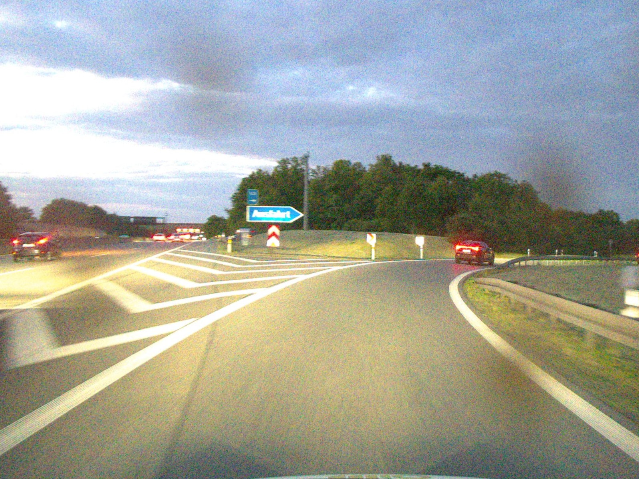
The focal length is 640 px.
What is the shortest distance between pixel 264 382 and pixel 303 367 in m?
0.96

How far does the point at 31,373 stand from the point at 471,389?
461 cm

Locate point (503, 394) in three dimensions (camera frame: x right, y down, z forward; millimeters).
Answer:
(1845, 1481, 6415)

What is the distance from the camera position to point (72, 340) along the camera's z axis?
8.98m

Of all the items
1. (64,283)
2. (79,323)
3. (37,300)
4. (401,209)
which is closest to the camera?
(79,323)

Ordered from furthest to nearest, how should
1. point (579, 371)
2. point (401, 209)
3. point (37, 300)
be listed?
point (401, 209) → point (37, 300) → point (579, 371)

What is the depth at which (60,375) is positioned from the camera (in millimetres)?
6888

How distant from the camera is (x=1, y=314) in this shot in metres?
11.8

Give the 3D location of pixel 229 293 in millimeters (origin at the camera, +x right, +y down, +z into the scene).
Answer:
(-2053, 1177, 14844)

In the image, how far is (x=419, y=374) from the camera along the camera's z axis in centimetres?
727

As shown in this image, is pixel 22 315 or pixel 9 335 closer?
pixel 9 335

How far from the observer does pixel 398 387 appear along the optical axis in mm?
6557

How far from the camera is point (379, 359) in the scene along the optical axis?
7882 millimetres

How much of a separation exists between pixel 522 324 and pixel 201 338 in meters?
6.17

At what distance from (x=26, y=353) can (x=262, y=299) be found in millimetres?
6364

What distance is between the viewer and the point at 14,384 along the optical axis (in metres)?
6.45

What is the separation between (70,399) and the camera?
585 cm

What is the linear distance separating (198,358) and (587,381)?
446 centimetres

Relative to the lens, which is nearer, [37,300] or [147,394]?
[147,394]

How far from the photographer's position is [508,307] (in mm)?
14531

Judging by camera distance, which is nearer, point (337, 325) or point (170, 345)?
point (170, 345)

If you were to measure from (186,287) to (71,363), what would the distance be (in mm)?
8990

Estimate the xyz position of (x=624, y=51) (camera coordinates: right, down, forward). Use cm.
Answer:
(340, -200, 704)
